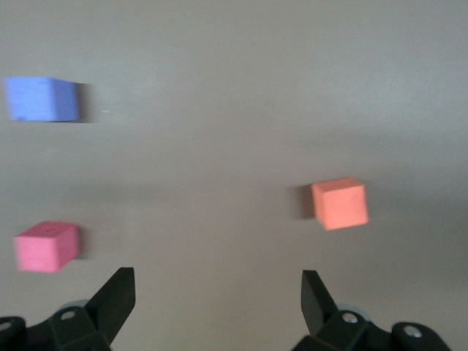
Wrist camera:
Prompt: Which sits nearest the claw tips: the small matte orange foam cube seen at column 340, row 206 or the block seen at column 47, row 245? Answer in a sentence.
Response: Closest is the small matte orange foam cube.

